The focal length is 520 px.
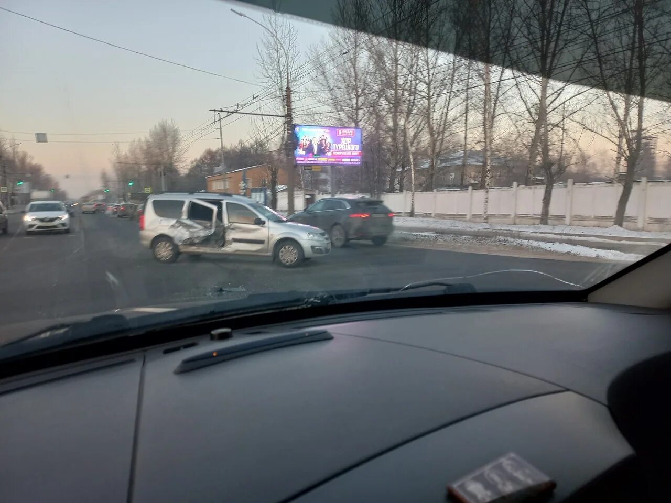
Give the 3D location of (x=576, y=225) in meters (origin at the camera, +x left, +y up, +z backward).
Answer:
(-6.02, 0.66, -12.88)

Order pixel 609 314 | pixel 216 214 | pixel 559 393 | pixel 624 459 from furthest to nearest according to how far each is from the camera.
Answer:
pixel 216 214, pixel 609 314, pixel 559 393, pixel 624 459

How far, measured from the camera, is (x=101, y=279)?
263 inches

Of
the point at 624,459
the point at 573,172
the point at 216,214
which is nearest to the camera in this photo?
the point at 624,459

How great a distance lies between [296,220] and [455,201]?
6863mm

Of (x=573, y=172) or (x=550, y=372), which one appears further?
(x=573, y=172)

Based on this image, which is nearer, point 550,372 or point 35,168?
point 550,372

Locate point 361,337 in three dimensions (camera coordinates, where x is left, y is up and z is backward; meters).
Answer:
(-0.16, -0.55, -3.26)

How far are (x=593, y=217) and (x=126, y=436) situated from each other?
1205cm

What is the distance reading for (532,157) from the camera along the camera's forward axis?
1387cm

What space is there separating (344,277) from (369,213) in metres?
5.26

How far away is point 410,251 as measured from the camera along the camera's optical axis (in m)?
10.4

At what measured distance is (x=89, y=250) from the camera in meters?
8.65

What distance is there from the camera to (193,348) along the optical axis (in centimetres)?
300

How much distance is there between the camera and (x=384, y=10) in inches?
264

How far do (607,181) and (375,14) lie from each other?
6.69 metres

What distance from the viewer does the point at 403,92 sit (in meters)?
9.67

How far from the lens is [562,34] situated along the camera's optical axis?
24.3 ft

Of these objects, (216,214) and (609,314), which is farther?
(216,214)

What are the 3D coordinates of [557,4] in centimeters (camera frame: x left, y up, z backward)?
(-309, 344, -716)

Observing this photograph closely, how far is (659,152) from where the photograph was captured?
6258 millimetres

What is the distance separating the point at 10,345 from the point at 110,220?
280 inches

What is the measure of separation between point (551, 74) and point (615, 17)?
1602mm
